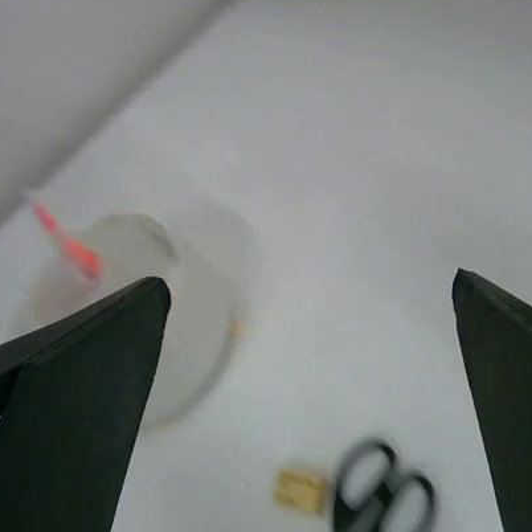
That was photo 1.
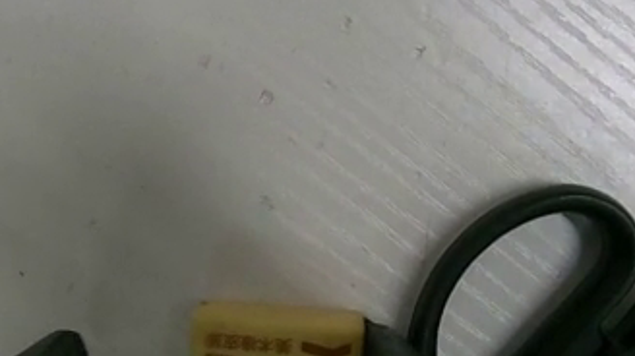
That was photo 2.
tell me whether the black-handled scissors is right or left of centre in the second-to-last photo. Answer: right
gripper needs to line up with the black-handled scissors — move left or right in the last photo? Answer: right
